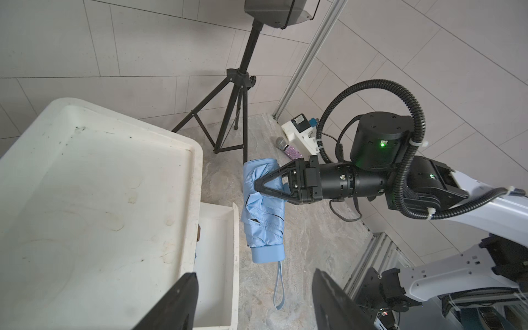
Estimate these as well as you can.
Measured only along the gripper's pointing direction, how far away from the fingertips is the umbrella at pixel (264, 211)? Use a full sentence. The along-axis distance from the fingertips to the umbrella at pixel (264, 211) works out to 0.189 meters.
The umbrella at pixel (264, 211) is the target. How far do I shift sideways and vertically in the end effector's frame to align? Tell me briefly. Shift 0.014 meters to the right and 0.107 meters down.
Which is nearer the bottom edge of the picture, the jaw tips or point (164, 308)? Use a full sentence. Point (164, 308) is closer to the bottom edge than the jaw tips.
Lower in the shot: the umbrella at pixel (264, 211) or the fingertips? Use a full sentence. The fingertips are lower in the shot.
